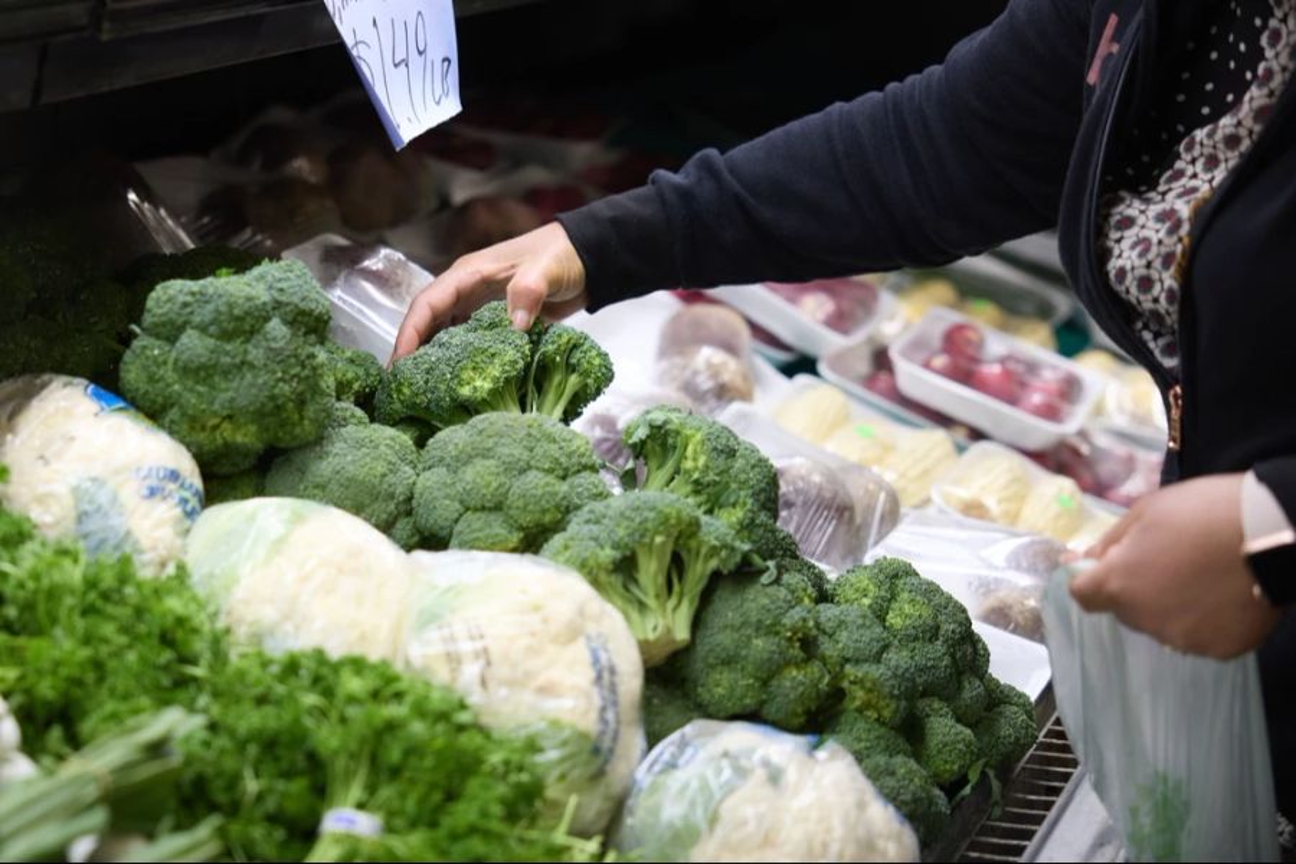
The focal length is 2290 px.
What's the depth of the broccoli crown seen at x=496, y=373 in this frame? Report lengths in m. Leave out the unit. 1.35
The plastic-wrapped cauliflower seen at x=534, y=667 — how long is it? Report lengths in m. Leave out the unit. 0.15
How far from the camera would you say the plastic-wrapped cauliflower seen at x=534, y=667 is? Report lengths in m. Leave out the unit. 1.13
